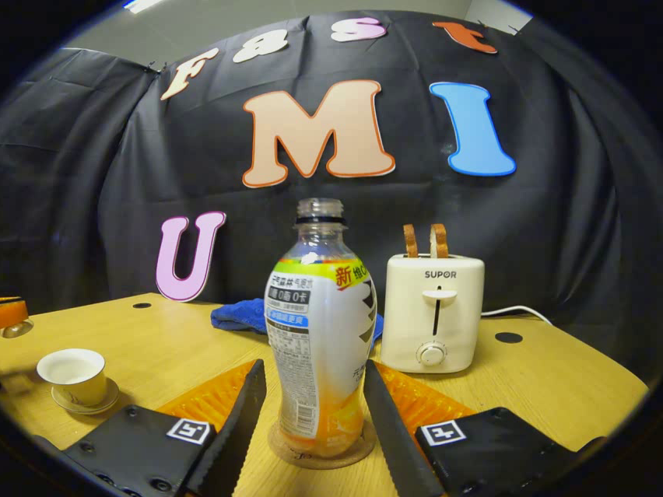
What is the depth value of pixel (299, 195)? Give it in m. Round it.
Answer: 0.58
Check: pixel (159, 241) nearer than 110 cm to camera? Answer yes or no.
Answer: yes
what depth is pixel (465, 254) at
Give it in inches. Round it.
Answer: 18
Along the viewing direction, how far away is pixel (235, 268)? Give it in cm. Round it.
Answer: 64
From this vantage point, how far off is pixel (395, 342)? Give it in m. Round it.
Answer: 0.28
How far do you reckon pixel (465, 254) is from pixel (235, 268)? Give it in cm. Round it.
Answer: 57
